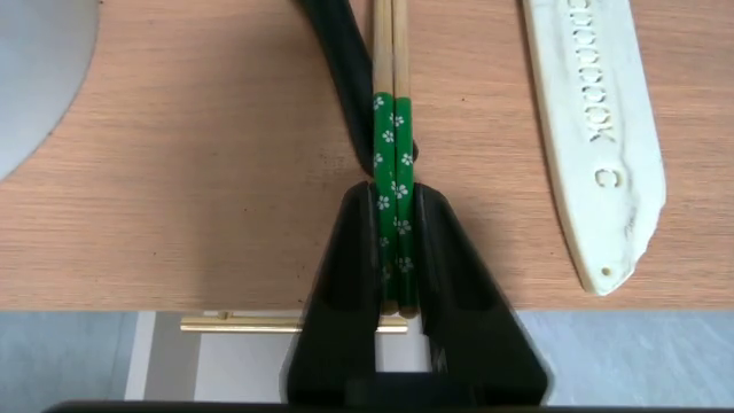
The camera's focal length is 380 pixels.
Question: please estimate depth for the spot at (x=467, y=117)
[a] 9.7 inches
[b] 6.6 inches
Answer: b

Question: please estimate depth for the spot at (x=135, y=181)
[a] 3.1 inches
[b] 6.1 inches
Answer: b

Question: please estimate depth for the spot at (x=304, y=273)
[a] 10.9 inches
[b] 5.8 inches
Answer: b

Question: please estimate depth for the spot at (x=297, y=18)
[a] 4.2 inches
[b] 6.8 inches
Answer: b

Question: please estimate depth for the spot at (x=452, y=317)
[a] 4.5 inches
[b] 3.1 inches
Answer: b

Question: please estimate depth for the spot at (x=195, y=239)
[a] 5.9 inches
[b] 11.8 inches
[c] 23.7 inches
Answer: a

